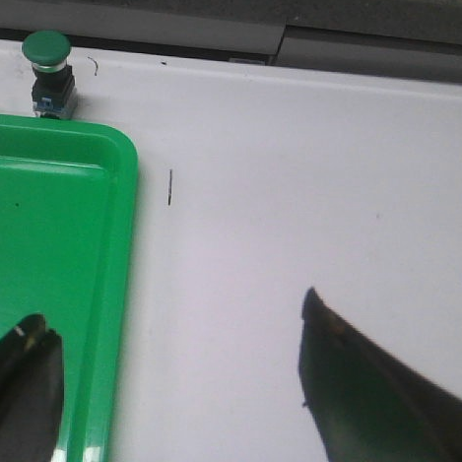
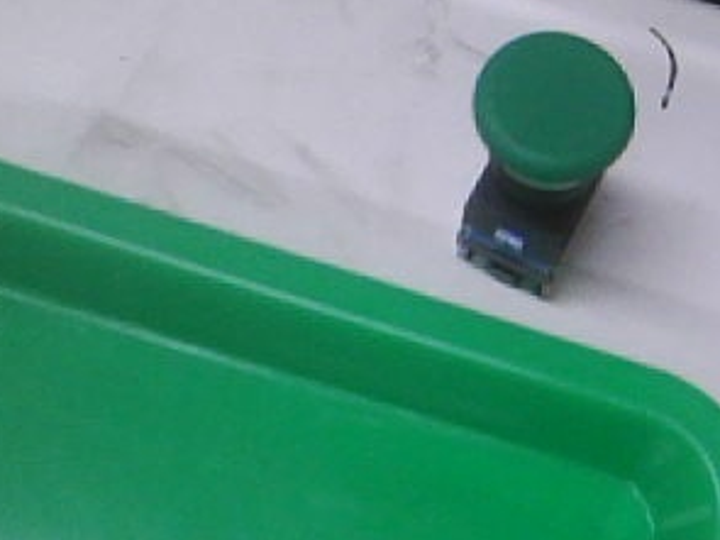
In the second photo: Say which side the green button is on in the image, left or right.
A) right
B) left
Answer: A) right
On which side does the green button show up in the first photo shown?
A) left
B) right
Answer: A) left
